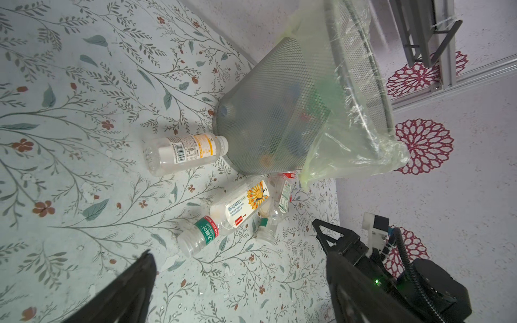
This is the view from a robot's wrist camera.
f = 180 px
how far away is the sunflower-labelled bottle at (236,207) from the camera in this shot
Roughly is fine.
34 cm.

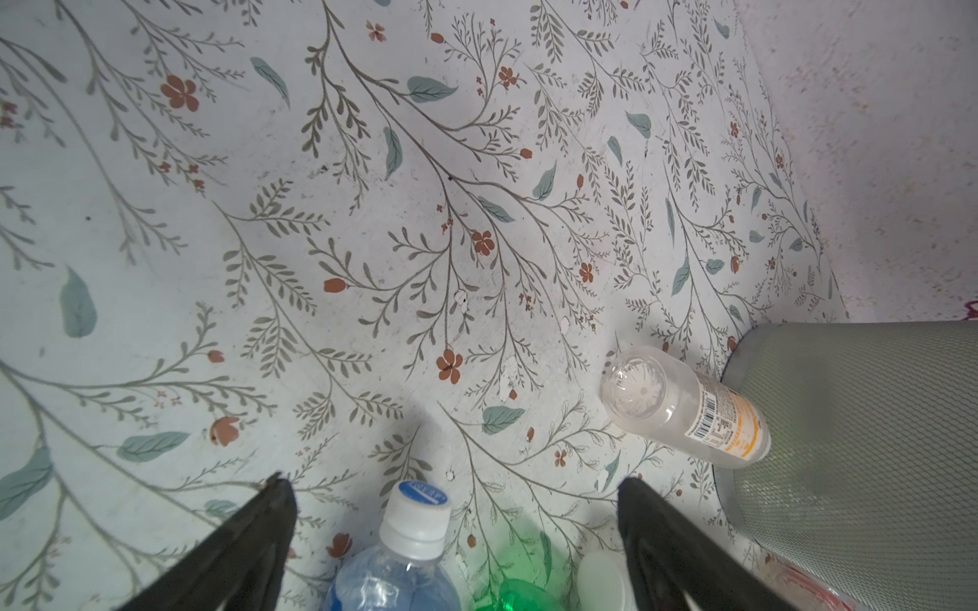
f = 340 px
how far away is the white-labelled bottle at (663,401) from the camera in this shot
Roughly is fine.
21 cm.

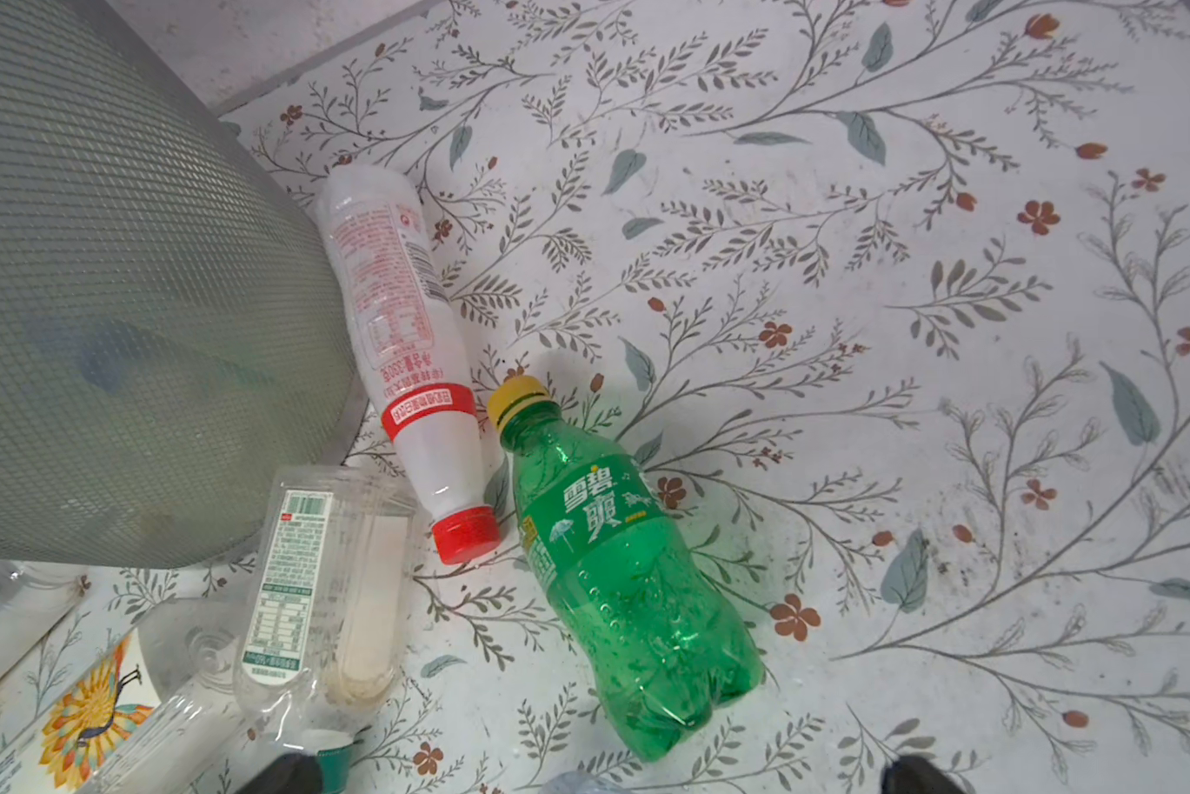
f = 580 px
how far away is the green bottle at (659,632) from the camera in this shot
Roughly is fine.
21 cm.

